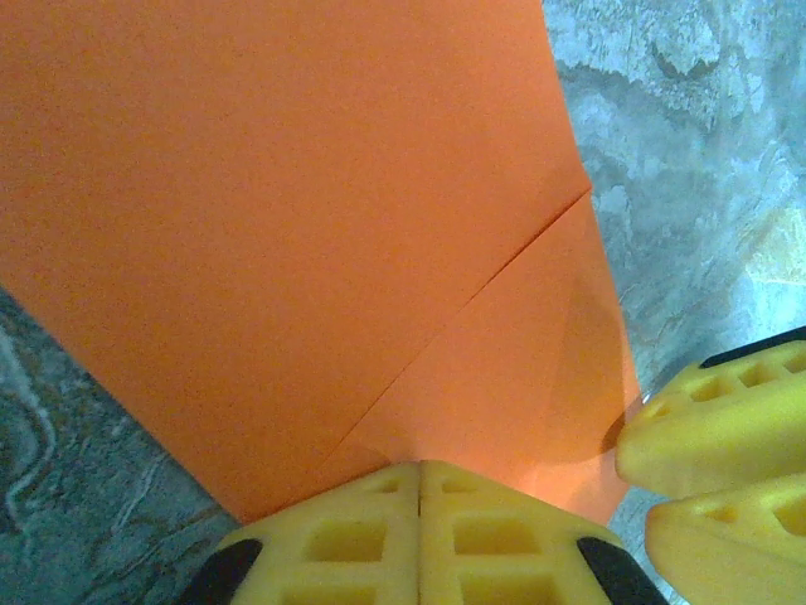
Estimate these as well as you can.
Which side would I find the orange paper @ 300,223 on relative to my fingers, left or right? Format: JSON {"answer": "left"}
